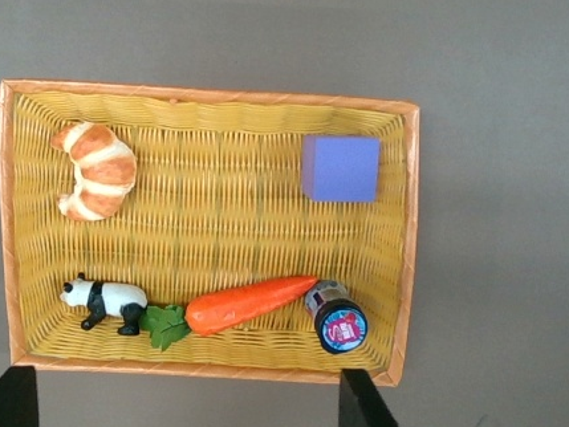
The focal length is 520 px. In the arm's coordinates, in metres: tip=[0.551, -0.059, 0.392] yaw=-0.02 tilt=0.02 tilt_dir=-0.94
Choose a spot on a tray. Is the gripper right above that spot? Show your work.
Tray: at (218, 215)
Where the gripper would land: (206, 224)
Gap right in the image ≈ 0.013 m
Gap up in the image ≈ 0.009 m
Image right, in the arm's axes = (cos(yaw), sin(yaw)) = (cos(-0.02), sin(-0.02)) = (1.000, -0.020)
Image up, in the arm's axes = (-sin(yaw), cos(yaw)) = (0.020, 1.000)
Move = gap right · image right + gap up · image up = 0.013 · (1.000, -0.020) + 0.009 · (0.020, 1.000) = (0.013, 0.009) m
Target = tip + move = (0.551, -0.059) + (0.013, 0.009) = (0.564, -0.050) m
Length of the move = √(0.013² + 0.009²) = 0.016 m
Lined up (within 0.02 m)? 0.016 < 0.02, so yes
